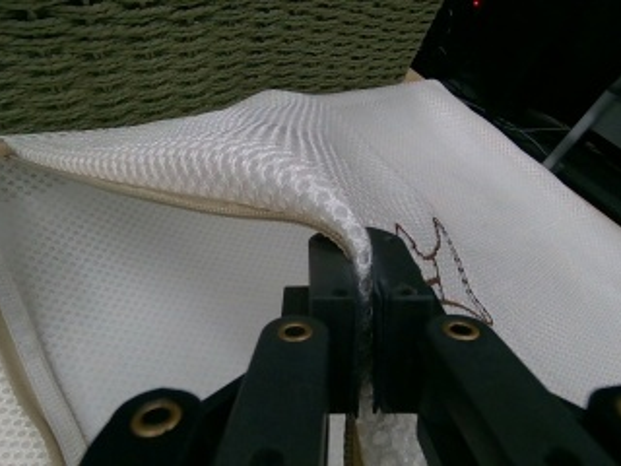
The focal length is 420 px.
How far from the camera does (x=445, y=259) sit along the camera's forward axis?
0.949 feet

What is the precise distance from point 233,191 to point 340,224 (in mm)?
35

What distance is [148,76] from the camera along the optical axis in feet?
0.781

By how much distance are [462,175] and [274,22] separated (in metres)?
0.193

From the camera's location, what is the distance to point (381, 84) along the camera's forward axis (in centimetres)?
39.8

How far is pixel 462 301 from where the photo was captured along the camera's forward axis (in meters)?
0.271

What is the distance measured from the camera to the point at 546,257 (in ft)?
1.048

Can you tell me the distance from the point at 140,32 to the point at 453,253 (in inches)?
9.24

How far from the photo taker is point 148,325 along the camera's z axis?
21.0cm

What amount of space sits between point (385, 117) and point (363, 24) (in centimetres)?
8.0

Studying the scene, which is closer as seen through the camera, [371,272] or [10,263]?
[371,272]

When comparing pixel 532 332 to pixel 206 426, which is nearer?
pixel 206 426

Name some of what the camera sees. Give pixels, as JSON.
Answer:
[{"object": "mesh bag", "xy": [148, 292]}]

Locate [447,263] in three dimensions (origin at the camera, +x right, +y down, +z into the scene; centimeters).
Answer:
(9.4, 2.1, 28.8)

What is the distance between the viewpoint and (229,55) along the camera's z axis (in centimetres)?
26.4

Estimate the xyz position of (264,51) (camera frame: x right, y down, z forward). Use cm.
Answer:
(-3.0, -12.1, 28.0)

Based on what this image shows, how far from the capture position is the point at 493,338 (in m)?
0.066

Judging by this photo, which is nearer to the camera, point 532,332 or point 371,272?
point 371,272
